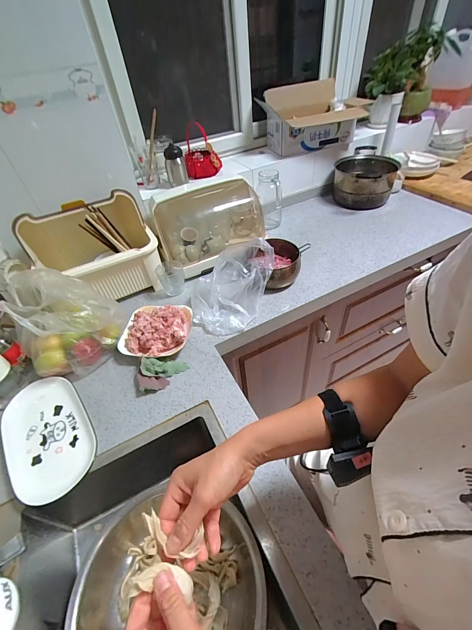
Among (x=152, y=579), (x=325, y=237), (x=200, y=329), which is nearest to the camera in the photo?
(x=152, y=579)

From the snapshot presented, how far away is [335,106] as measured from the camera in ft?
4.00

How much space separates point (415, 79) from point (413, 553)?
5.764ft

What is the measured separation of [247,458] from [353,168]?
1.29 metres

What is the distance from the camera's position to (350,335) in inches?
43.76

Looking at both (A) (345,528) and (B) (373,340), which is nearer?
(A) (345,528)

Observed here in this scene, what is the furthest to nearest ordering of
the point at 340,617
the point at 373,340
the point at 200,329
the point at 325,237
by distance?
the point at 373,340, the point at 325,237, the point at 200,329, the point at 340,617

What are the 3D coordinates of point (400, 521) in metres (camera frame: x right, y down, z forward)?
(0.130, 0.164, 0.225)

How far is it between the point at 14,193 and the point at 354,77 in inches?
63.82

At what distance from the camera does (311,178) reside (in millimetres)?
1202

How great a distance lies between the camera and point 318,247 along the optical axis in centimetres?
97.9

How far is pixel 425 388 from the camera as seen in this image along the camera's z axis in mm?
295

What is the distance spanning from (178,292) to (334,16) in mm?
1785

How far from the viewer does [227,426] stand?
22.60 inches

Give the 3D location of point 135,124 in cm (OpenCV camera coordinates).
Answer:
(-33.9, -64.5, 96.2)

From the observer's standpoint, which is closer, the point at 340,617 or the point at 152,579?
the point at 152,579

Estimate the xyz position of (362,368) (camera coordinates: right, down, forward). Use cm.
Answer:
(59.8, 25.3, 134.2)

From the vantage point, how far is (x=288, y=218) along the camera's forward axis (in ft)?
3.75

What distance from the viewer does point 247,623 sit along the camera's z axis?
51.0 cm

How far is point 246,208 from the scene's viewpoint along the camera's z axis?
935 mm

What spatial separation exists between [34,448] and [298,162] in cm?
121.8

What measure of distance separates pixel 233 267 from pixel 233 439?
54.3 cm

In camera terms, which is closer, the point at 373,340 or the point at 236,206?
the point at 236,206
